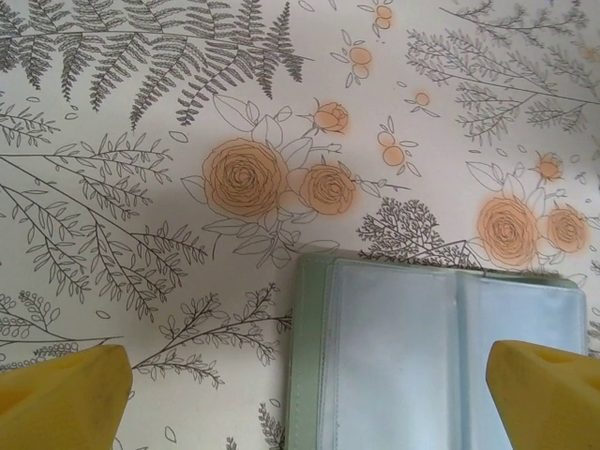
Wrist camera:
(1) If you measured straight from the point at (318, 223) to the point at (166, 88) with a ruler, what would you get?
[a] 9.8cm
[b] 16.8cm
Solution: a
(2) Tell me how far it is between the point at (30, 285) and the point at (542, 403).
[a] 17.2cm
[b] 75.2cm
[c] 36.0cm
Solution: a
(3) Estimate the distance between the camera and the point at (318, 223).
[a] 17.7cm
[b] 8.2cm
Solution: a
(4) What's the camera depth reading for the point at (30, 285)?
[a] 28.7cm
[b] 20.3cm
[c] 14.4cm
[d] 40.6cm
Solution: c
